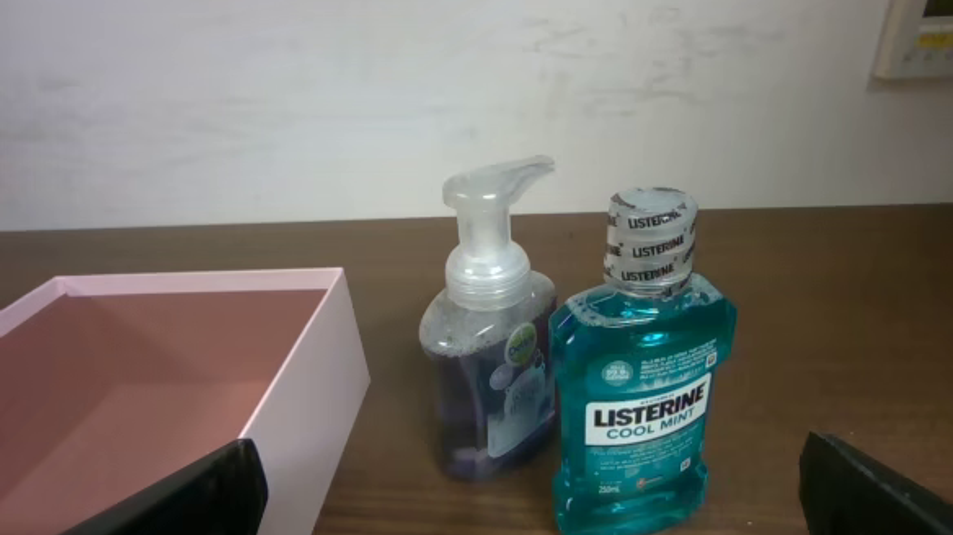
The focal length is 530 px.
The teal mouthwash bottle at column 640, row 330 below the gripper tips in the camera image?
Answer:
No.
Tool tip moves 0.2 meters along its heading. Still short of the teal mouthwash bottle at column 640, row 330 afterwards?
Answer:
no
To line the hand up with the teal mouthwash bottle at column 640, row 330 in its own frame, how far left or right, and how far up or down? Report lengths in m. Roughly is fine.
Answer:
Move 0.05 meters to the right and 0.03 meters down.
